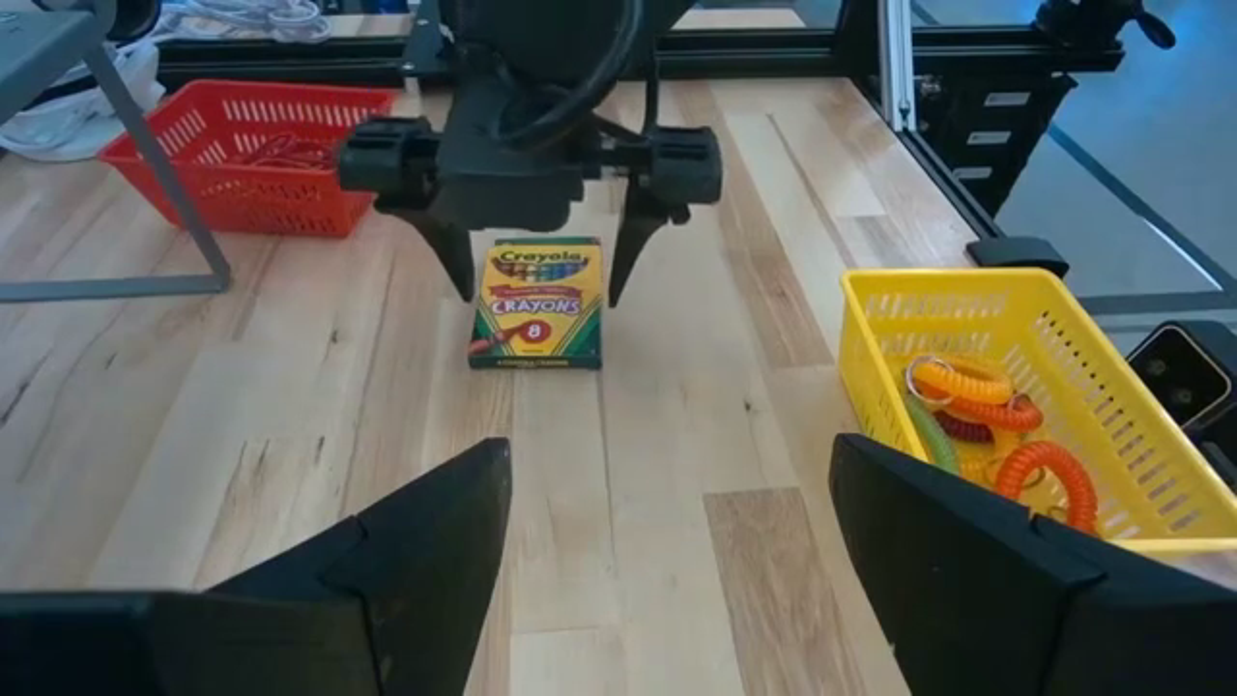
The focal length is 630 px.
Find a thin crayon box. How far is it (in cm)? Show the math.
Location: (538, 306)
Endpoints: (479, 301), (600, 303)
Size in pixels = √((600 − 479)² + (303 − 301)²) = 121 px
Real size ≈ 7.1 cm
Depth = focal length × real size / size in pixels = 630 × 7.1 / 121 = 37.0 cm
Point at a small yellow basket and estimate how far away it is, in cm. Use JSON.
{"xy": [1002, 316], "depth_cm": 32.7}
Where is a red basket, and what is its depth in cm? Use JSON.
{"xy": [221, 118], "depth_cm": 46.1}
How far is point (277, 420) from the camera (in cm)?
31.4
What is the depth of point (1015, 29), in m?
0.644
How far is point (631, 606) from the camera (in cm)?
25.4
